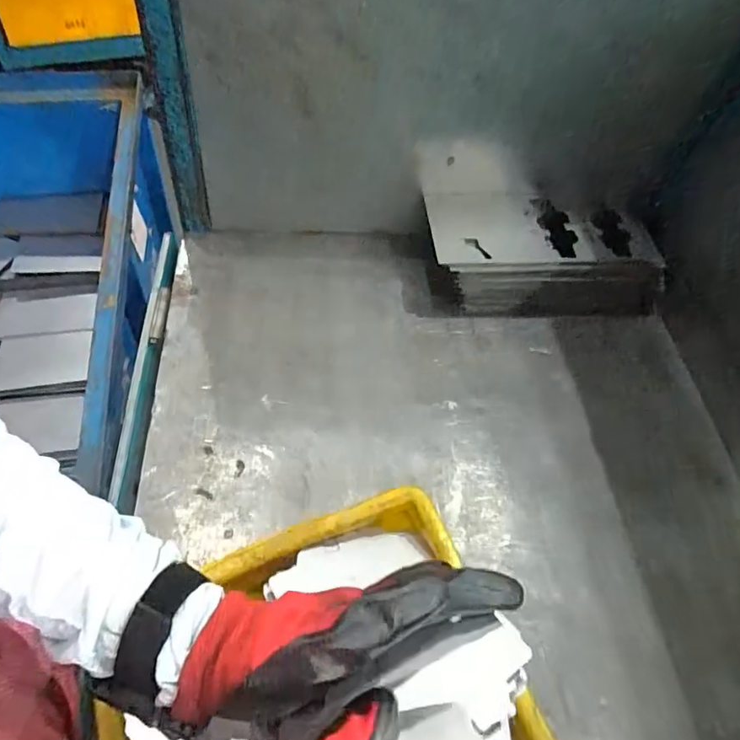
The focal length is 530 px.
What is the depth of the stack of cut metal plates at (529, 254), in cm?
69.5
